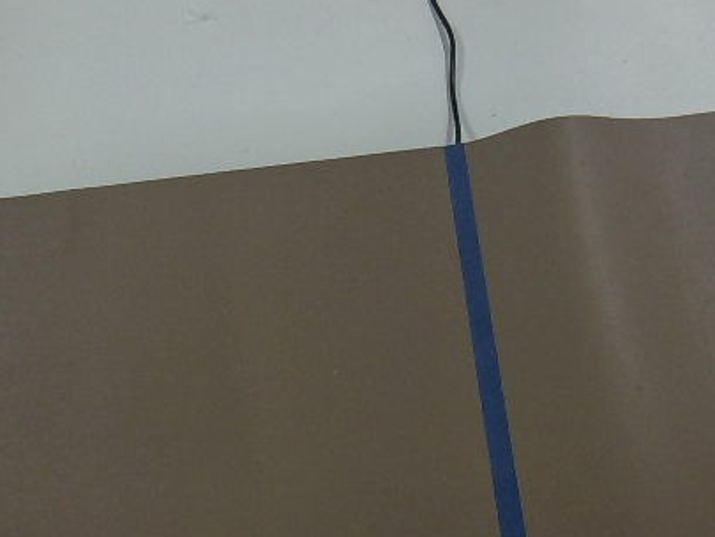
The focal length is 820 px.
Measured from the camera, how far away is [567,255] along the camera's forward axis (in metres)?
0.38

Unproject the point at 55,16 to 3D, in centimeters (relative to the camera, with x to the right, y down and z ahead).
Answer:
(-21.7, -18.0, 61.6)

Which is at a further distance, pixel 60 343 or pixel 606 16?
pixel 606 16

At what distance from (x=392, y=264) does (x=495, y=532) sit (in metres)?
0.13

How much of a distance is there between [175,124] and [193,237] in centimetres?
18.6

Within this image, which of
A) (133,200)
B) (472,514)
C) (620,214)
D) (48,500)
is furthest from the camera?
(133,200)

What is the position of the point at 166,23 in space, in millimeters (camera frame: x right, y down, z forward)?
(-134, -172, 603)

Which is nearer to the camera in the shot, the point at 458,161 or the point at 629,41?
the point at 458,161

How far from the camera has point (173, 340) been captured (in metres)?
0.38

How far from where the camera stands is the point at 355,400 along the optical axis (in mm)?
357

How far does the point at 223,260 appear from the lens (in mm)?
394

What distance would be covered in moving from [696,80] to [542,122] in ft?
0.63

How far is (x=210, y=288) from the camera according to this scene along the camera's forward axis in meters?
0.39

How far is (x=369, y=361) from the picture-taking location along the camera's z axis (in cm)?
36.5

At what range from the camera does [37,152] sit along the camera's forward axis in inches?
22.26

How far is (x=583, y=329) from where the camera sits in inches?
14.16

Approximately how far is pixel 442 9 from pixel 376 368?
317 millimetres

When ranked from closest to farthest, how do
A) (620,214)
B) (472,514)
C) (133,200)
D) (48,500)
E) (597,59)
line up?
1. (472,514)
2. (48,500)
3. (620,214)
4. (133,200)
5. (597,59)

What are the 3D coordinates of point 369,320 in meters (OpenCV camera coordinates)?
(0.006, 0.024, 0.373)

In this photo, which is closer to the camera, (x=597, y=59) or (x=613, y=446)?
(x=613, y=446)

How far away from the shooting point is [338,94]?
0.56m

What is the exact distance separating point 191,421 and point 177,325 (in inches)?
1.85

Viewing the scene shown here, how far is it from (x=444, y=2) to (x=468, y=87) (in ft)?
0.24
